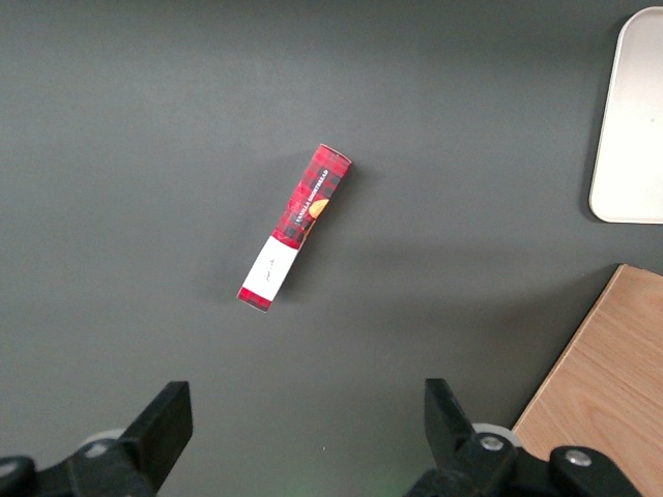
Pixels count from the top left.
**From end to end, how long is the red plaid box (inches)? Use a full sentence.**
The physical length of the red plaid box comes to roughly 8.6 inches.

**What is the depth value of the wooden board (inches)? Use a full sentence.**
The wooden board appears at a camera distance of 20.1 inches.

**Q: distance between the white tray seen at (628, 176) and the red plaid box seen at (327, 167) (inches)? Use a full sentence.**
The actual distance between the white tray seen at (628, 176) and the red plaid box seen at (327, 167) is close to 16.3 inches.

